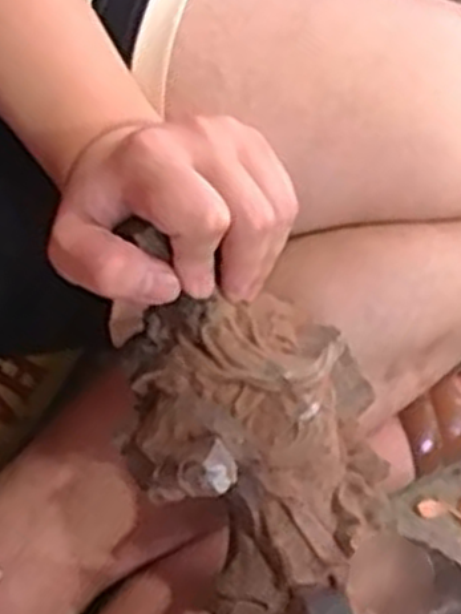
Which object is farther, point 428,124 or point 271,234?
point 428,124

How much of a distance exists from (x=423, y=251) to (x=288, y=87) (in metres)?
0.10

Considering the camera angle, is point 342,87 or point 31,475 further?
point 31,475

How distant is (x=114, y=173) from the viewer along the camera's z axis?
1.282 ft

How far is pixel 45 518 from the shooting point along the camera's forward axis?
51.7cm

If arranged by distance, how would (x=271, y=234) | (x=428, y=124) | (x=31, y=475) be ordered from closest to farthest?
(x=271, y=234), (x=428, y=124), (x=31, y=475)

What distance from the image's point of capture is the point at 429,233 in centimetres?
48.1

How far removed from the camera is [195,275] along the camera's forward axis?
396 mm

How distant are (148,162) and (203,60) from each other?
12.0 centimetres

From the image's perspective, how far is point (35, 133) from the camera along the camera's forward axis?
445 millimetres

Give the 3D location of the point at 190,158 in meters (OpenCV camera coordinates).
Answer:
(-0.015, -0.058, 0.385)

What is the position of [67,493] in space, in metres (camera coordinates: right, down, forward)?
(-0.084, 0.096, 0.517)

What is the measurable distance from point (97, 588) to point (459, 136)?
29.8 centimetres

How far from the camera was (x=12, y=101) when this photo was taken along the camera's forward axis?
0.44m

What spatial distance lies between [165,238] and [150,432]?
9.2 centimetres

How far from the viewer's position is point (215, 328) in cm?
41.7

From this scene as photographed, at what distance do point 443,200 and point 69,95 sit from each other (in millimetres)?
185

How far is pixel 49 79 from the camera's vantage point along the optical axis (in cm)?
43.6

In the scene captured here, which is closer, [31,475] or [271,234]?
[271,234]

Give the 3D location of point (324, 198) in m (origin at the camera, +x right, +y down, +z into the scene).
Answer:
(0.047, -0.054, 0.479)

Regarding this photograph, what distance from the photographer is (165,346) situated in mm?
430

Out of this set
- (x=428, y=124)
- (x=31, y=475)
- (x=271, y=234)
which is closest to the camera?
(x=271, y=234)

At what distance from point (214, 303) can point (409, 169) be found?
0.13 metres
